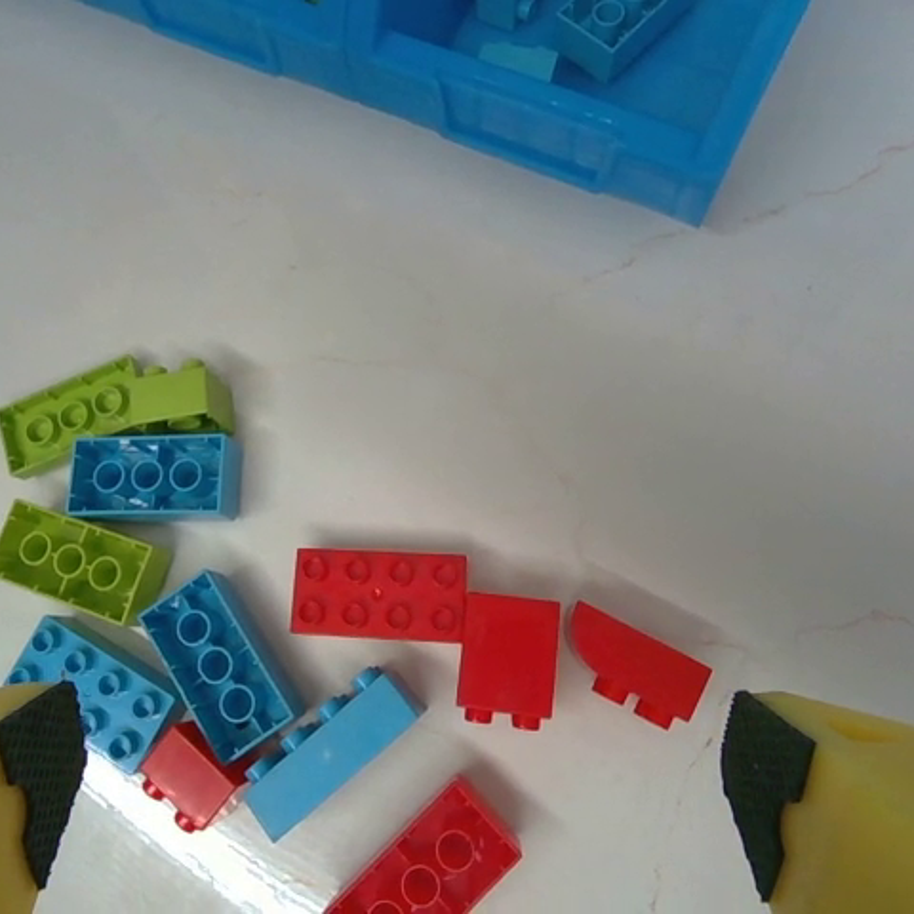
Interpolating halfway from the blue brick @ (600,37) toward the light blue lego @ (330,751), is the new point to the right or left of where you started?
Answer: left
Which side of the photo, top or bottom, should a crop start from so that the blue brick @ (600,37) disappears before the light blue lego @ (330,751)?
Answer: top
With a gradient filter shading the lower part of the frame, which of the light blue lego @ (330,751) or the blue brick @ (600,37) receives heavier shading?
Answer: the light blue lego
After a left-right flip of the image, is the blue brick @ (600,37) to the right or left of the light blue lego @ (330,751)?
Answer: left
